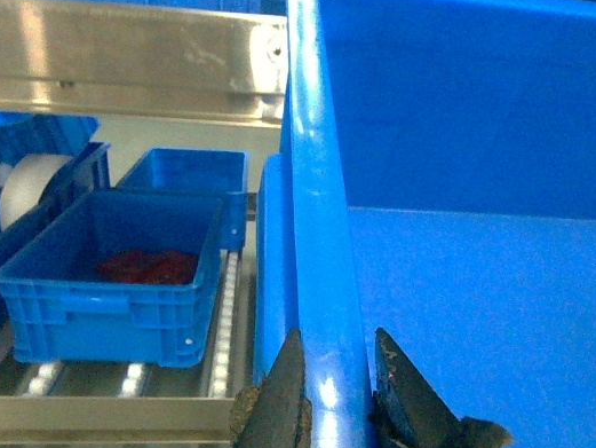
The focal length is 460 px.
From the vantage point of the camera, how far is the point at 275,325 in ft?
0.369

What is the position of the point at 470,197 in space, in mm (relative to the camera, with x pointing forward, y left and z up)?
(337, -125, 19)

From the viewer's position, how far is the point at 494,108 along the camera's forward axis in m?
0.261

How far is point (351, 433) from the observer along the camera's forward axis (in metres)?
0.084

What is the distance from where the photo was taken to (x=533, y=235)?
0.345m

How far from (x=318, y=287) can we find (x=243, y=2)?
40.5cm

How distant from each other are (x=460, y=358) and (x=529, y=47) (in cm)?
17.5

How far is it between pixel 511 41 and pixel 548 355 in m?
0.185

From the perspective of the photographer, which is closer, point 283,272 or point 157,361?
point 283,272

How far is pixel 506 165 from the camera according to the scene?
30.9 cm

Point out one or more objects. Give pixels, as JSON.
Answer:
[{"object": "smaller blue box", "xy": [112, 273]}, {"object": "white roll", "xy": [33, 187]}]

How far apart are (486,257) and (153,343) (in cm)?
62.1

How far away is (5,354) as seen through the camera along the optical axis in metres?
0.819

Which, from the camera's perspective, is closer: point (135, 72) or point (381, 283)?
point (381, 283)

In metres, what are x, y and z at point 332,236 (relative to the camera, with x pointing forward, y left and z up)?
(0.118, -0.009, -0.003)

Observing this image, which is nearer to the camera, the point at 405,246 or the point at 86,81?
the point at 405,246

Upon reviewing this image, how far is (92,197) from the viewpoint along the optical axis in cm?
103.8

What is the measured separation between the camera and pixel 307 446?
0.073 metres
